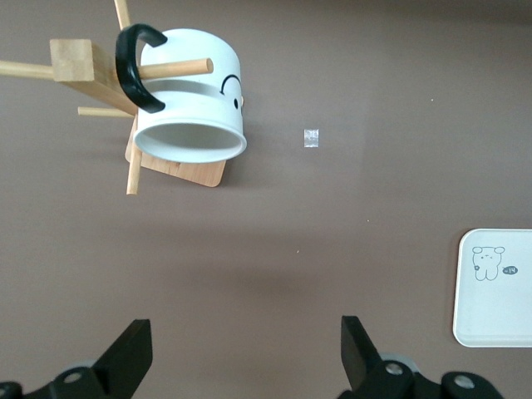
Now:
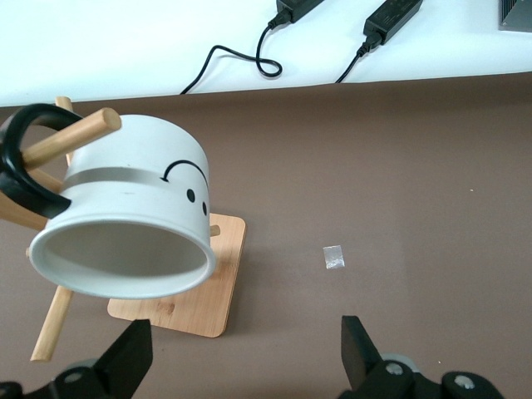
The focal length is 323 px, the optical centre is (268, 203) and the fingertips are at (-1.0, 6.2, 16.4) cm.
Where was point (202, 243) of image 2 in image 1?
[242, 137]
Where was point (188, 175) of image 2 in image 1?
[233, 87]
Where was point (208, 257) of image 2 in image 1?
[242, 145]
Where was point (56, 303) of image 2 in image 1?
[134, 160]
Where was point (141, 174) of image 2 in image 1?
[208, 88]
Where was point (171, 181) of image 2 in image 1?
[225, 94]
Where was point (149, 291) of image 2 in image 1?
[191, 158]
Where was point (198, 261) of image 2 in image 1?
[231, 144]
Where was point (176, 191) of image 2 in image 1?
[229, 102]
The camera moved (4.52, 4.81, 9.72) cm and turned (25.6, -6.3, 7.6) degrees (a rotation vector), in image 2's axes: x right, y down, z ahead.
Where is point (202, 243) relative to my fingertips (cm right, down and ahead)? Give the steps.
Same point in image 1: (242, 137)
Lens distortion: small
With the camera's turn undone = (242, 137) rotated by (-25.6, 6.3, -7.6) degrees = (279, 285)
Parallax in x = 279 − 202 = 77 px
Pixels from centre = 279 − 268 = 11 px
Depth = (focal length × move right − pixels from centre × move ahead) ÷ parallax = (323 × 4.52 − 11 × 9.72) ÷ 77 = (1459.96 − 106.92) ÷ 77 = 1353.04 ÷ 77 = 17.6 cm
Right of the camera = (x − centre x) × depth ÷ focal length = (202 − 268) × 17.6 ÷ 323 = -3.6 cm
Down from the camera = (y − centre y) × depth ÷ focal length = (243 − 203) × 17.6 ÷ 323 = 2.2 cm
Offset = (right, down, depth) − fingertips = (-3.6, 2.2, 17.6) − (-1.0, 6.2, 16.4) = (-2.6, -4.0, 1.2) cm
Between the fingers? no
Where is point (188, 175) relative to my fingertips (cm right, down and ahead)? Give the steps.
Same point in image 1: (233, 87)
Lens distortion: small
With the camera's turn undone = (233, 87) rotated by (-25.6, 6.3, -7.6) degrees = (265, 239)
Parallax in x = 265 − 188 = 77 px
Pixels from centre = 265 − 268 = -3 px
Depth = (focal length × move right − pixels from centre × move ahead) ÷ parallax = (323 × 4.52 − (-3) × 9.72) ÷ 77 = (1459.96 − (-29.16)) ÷ 77 = 1489.12 ÷ 77 = 19.3 cm
Right of the camera = (x − centre x) × depth ÷ focal length = (188 − 268) × 19.3 ÷ 323 = -4.8 cm
Down from the camera = (y − centre y) × depth ÷ focal length = (175 − 203) × 19.3 ÷ 323 = -1.7 cm
Offset = (right, down, depth) − fingertips = (-4.8, -1.7, 19.3) − (-1.0, 6.2, 16.4) = (-3.8, -7.9, 2.9) cm
Between the fingers? no
